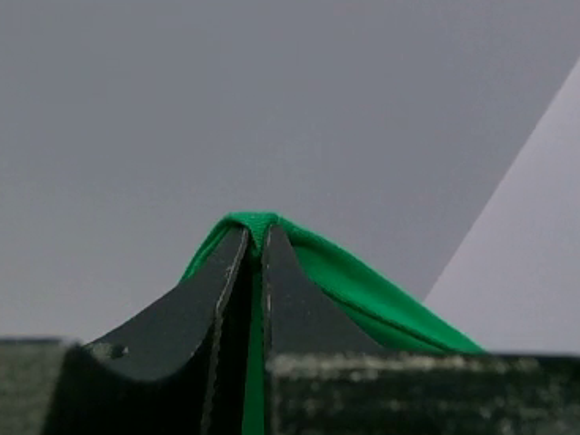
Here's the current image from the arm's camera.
Input: i need the depth for the surface at (478, 320)
Output: I'd say 1082 millimetres.
Input: How far off is the surface at (361, 128) from whoever took this picture?
Output: About 899 millimetres from the camera.
Input: Which object lies further away from the lens, the surface at (8, 54) or the surface at (277, 206)?
Output: The surface at (277, 206) is the more distant one.
Input: Estimate how far from the lens the surface at (354, 30) is.
Output: I'd estimate 791 millimetres.
Input: Depth estimate for the surface at (320, 301), please.
Output: The surface at (320, 301) sits about 96 millimetres away.
Input: Depth reading at the surface at (484, 5)?
Output: Close to 839 millimetres.
